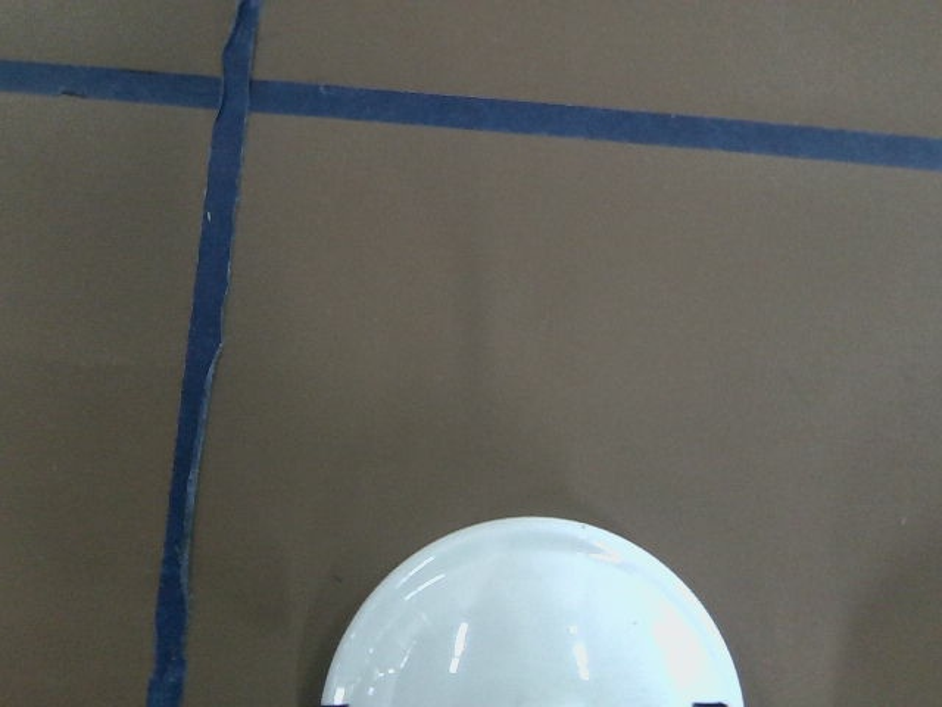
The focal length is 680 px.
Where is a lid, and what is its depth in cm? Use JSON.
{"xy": [530, 620], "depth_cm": 17.9}
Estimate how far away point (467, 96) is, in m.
0.197
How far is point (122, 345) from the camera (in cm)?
19.2
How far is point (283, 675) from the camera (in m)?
0.184
